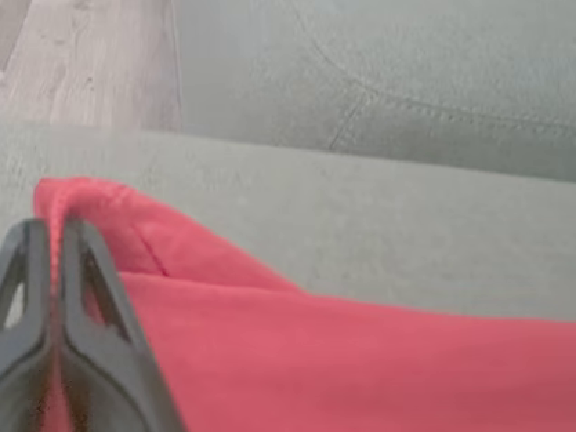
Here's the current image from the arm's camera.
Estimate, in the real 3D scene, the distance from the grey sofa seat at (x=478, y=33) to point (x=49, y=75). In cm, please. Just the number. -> 73.2
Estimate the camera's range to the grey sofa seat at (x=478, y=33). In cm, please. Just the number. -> 52.7
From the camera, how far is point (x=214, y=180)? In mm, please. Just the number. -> 268
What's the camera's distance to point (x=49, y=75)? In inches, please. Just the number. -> 41.4
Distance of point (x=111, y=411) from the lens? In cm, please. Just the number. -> 7.1
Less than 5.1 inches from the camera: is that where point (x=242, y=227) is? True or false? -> false
